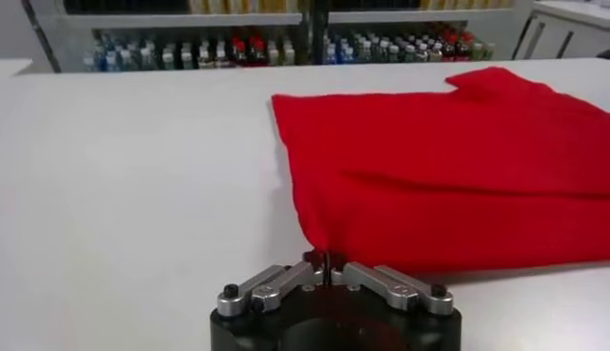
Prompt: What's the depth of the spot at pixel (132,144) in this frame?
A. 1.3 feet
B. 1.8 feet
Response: A

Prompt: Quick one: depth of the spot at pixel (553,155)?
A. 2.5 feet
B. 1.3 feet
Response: B

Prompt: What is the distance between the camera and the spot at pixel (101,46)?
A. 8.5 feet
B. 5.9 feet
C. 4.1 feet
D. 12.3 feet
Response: C

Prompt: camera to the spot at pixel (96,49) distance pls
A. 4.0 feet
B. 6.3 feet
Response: A

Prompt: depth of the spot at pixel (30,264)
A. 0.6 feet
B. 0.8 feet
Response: B

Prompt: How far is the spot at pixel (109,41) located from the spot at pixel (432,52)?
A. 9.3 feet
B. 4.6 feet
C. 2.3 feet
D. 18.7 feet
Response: B

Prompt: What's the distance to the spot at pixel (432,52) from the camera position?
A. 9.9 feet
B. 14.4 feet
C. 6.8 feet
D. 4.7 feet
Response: D

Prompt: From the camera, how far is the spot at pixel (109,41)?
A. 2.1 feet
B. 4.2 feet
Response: B

